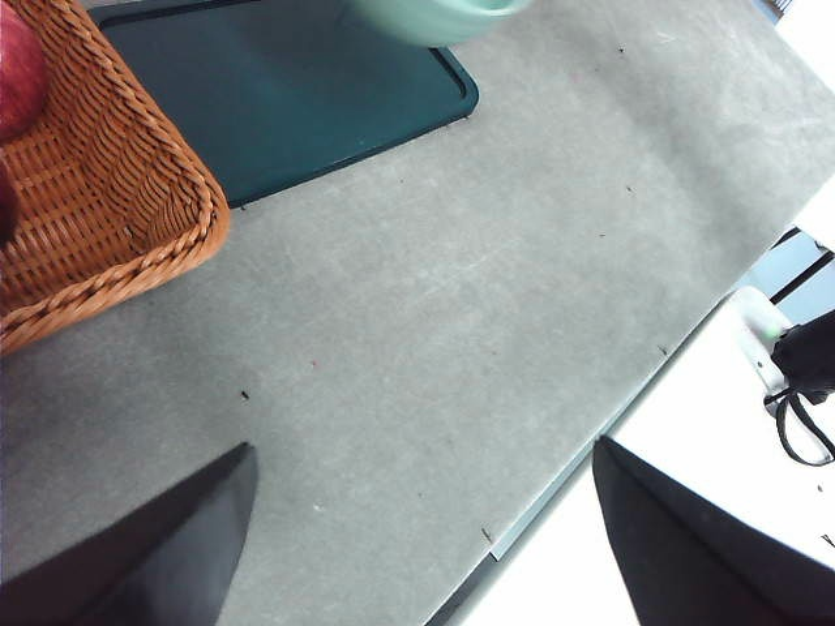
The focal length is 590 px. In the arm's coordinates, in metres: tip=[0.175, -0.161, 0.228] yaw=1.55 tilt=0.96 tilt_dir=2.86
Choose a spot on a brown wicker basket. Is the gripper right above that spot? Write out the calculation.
Brown wicker basket: pixel (123, 209)
Spot straight below the gripper: (283, 588)
Error right in the image ≈ -0.115 m
Error up in the image ≈ 0.183 m
Image right, in the arm's axes = (cos(yaw), sin(yaw)) = (cos(1.55), sin(1.55)) = (0.021, 1.000)
Image up, in the arm's axes = (-sin(yaw), cos(yaw)) = (-1.000, 0.021)
Move = error right * image right + error up * image up = -0.115 * (0.021, 1.000) + 0.183 * (-1.000, 0.021) = (-0.185, -0.111) m
New position = tip + move = (0.175, -0.161) + (-0.185, -0.111) = (-0.010, -0.272) m
Length of the move = sqrt((-0.185)^2 + (-0.111)^2) = 0.216 m
Lined up (within 0.02 m)? 0.216 >= 0.02, so no
